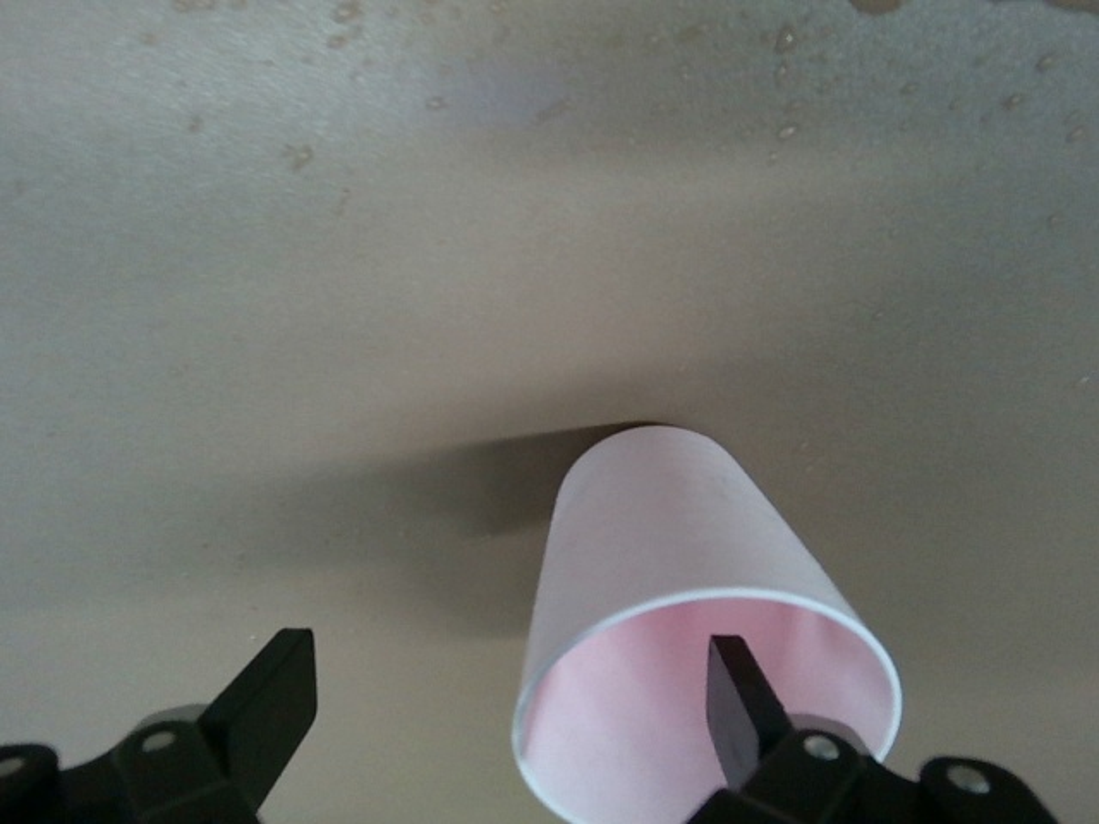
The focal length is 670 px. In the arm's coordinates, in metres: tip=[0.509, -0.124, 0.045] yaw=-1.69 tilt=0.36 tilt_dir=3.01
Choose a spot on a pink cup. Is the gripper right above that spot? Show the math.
Pink cup: at (687, 627)
Where the gripper would land: (522, 540)
Gap right in the image ≈ 0.049 m
Gap up in the image ≈ -0.012 m
Image right, in the arm's axes = (cos(yaw), sin(yaw)) = (cos(-1.69), sin(-1.69)) = (-0.119, -0.993)
Image up, in the arm's axes = (-sin(yaw), cos(yaw)) = (0.993, -0.119)
Move = gap right * image right + gap up * image up = 0.049 * (-0.119, -0.993) + (-0.012) * (0.993, -0.119) = (-0.018, -0.047) m
New position = tip + move = (0.509, -0.124) + (-0.018, -0.047) = (0.491, -0.171) m
Distance to move = sqrt((-0.018)^2 + (-0.047)^2) = 0.050 m
Lined up (within 0.02 m)? 0.050 >= 0.02, so no
